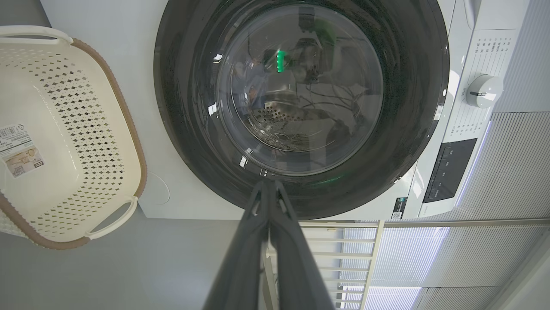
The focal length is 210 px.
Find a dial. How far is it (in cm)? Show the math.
Pixel: (483, 90)
Edge pixels: (480, 107), (488, 74)
Apparent size = sqrt((488 - 480)^2 + (107 - 74)^2) = 34 px
Physical size ≈ 4.8 cm
Depth = focal length * physical size / apparent size = 210 * 4.8 / 34 = 29.6 cm
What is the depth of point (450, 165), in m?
0.377
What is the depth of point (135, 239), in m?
0.521
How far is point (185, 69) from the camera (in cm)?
31.4
